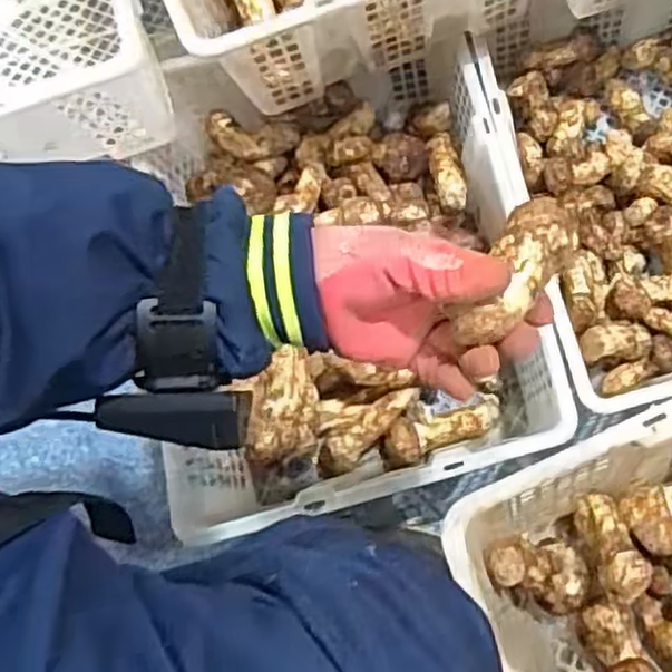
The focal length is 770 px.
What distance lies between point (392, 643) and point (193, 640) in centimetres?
8.7

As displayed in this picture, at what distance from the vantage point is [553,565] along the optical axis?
0.600m

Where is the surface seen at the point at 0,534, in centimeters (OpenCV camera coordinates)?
(-16.5, 9.6, 47.2)

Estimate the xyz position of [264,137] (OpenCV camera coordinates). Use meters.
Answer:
(-0.072, -0.215, 0.832)

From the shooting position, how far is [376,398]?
0.815 meters

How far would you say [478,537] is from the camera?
0.567 m

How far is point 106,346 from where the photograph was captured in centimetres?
39.2

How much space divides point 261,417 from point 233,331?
0.407 meters

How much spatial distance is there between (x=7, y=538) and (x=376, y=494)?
0.302m

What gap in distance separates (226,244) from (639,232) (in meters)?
0.552

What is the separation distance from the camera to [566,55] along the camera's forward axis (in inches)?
32.62

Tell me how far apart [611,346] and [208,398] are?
1.540 ft

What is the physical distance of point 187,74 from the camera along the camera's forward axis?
81.6 cm

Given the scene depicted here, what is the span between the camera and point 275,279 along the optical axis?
0.407 meters

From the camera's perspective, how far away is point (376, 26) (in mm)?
672

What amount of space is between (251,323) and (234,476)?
0.459 meters

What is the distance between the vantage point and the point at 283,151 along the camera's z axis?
0.840 m

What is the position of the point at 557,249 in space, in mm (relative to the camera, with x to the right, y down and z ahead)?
(115, -45, 384)
